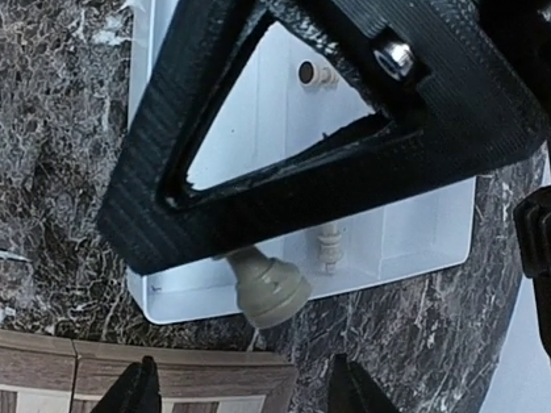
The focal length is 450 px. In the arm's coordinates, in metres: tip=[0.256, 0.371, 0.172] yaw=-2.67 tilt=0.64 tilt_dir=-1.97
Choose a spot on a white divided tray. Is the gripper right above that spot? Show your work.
White divided tray: pixel (271, 117)
Going straight down, the gripper lands at: (98, 239)
Offset right in the picture: about 0.107 m
Offset up in the picture: about 0.066 m
Picture right, in the arm's axes = (cos(yaw), sin(yaw)) = (cos(-2.67), sin(-2.67)) = (-0.891, -0.454)
Picture up, in the arm's axes = (-sin(yaw), cos(yaw)) = (0.454, -0.891)
Move = offset right * picture right + offset up * picture up = 0.107 * (-0.891, -0.454) + 0.066 * (0.454, -0.891) = (-0.065, -0.107) m
Goal = tip + move = (0.256, 0.371) + (-0.065, -0.107) = (0.191, 0.264) m
Distance to move = sqrt((-0.065)^2 + (-0.107)^2) = 0.125 m
Lined up (within 0.02 m)? 0.125 >= 0.02, so no
